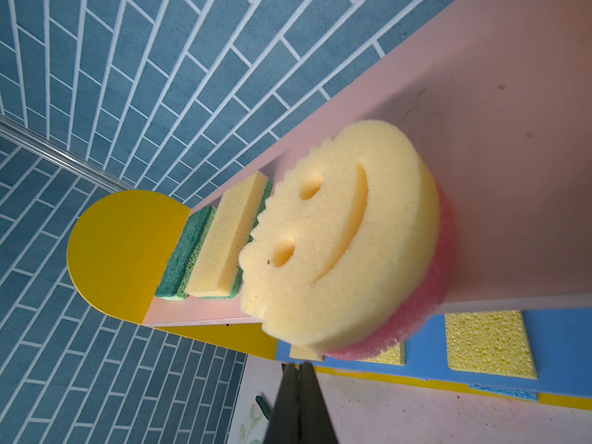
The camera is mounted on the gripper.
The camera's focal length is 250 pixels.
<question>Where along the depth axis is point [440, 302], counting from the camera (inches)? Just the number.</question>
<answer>4</answer>
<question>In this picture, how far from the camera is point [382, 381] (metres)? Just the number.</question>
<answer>0.48</answer>
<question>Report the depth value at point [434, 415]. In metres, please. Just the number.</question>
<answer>0.40</answer>
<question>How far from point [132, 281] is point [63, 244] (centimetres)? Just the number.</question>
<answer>41</answer>
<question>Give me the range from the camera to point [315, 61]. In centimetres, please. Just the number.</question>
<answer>36</answer>
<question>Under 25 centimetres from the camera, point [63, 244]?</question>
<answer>No.</answer>
